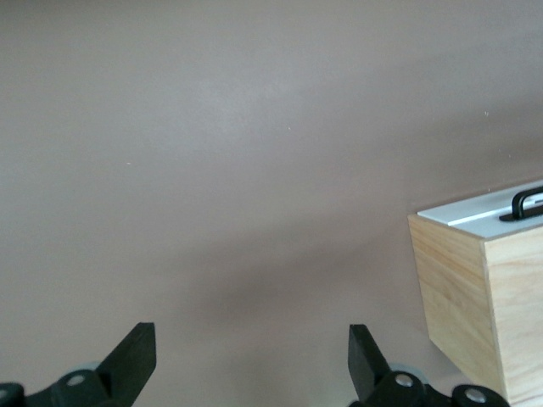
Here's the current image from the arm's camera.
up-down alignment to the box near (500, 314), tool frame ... Down: 9.4 cm.
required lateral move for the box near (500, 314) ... Right.
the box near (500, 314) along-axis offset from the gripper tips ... 23.9 cm.
